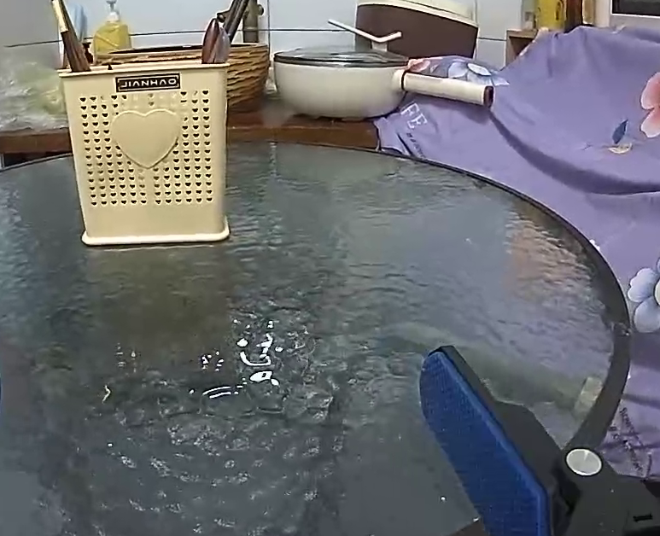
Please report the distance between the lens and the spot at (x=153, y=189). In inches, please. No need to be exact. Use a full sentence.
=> Seen from the camera, the spot at (x=153, y=189) lies at a depth of 17 inches.
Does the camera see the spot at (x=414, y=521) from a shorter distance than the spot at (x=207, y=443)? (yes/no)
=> yes
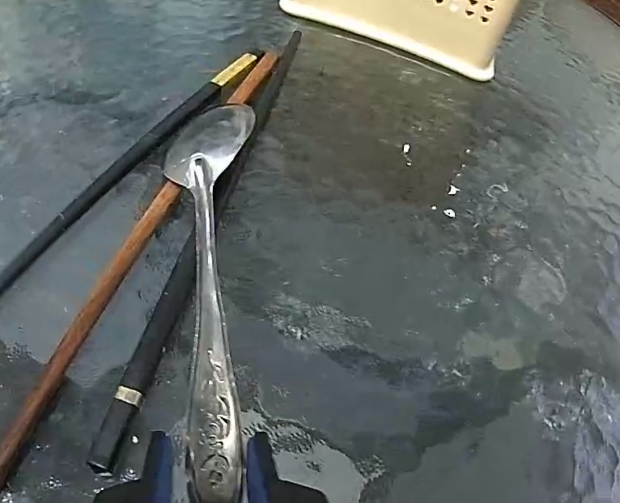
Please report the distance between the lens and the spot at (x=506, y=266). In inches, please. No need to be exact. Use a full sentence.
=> Seen from the camera, the spot at (x=506, y=266) lies at a depth of 7 inches.
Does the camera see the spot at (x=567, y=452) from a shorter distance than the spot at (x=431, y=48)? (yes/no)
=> yes
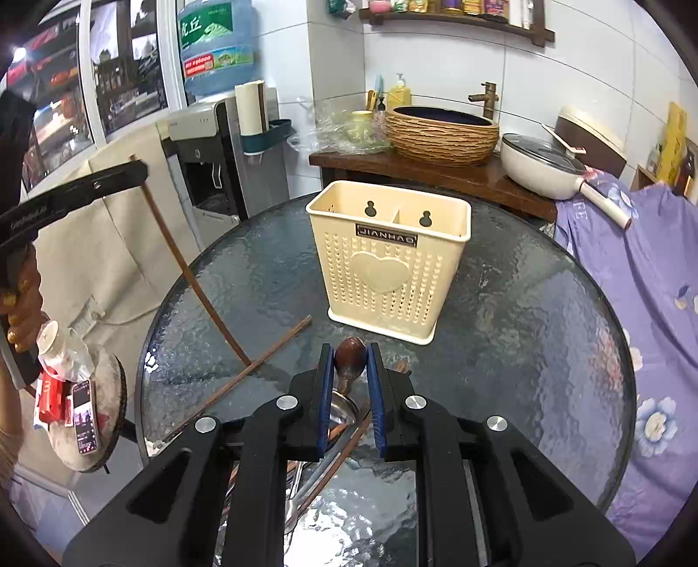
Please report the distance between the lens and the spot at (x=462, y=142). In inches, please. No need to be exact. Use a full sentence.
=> Seen from the camera, the spot at (x=462, y=142) lies at a depth of 25 inches.
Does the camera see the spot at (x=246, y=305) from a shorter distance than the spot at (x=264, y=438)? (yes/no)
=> no
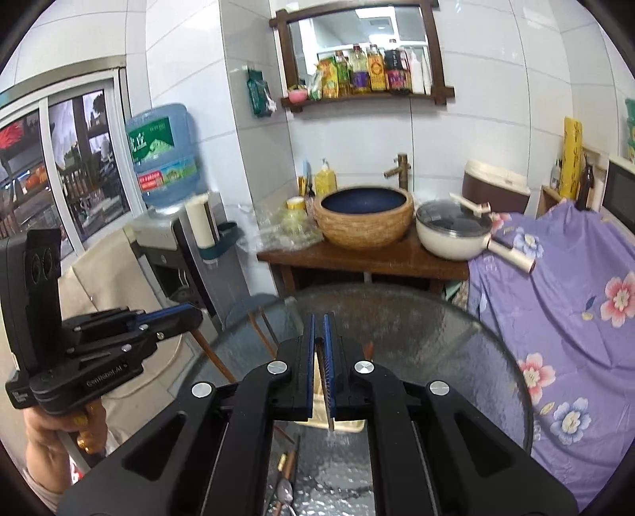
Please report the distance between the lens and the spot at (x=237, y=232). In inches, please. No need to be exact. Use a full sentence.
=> Seen from the camera, the spot at (x=237, y=232) lies at a depth of 37 inches.
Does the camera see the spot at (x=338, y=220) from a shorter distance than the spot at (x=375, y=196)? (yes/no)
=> yes
